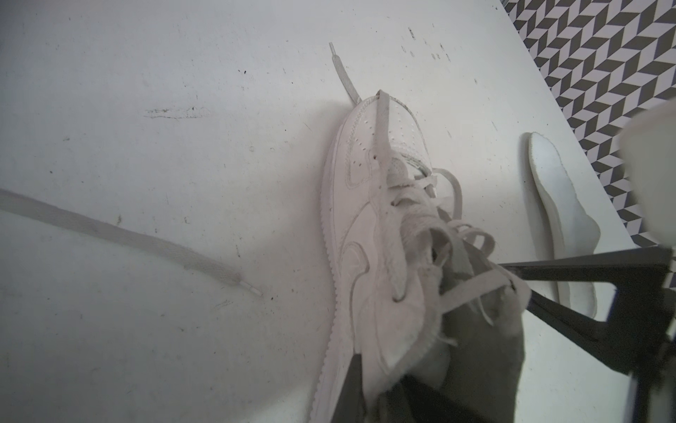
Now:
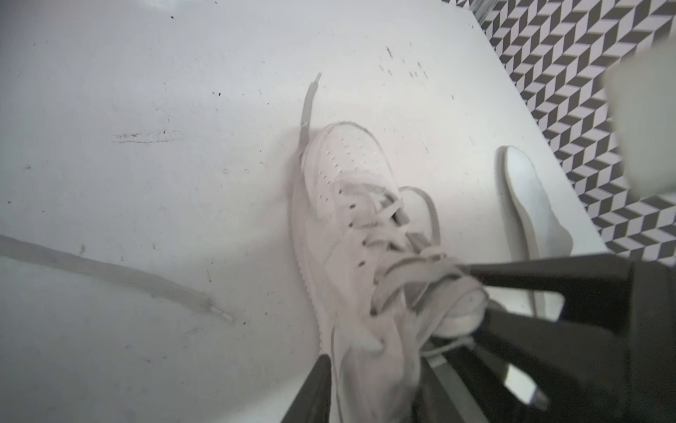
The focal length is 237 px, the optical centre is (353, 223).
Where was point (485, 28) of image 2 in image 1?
[509, 9]
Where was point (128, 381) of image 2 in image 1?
[165, 348]
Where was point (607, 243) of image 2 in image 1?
[633, 236]
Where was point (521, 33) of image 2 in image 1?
[547, 15]
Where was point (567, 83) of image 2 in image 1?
[596, 67]
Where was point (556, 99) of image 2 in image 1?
[584, 85]
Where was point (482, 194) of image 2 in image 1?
[505, 181]
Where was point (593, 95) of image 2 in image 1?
[623, 80]
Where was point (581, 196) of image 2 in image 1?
[606, 187]
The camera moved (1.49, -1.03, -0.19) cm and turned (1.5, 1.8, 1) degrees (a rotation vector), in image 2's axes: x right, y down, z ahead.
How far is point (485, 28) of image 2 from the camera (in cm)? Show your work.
Match in image 1: (509, 9)
Lens distortion: small, but non-square pixels can throw off triangulation
Depth by eye ≈ 59.5 cm
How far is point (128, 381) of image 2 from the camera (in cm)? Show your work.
Match in image 1: (165, 348)
Lens distortion: small, but non-square pixels can throw off triangulation
Depth by eye ≈ 13.5 cm
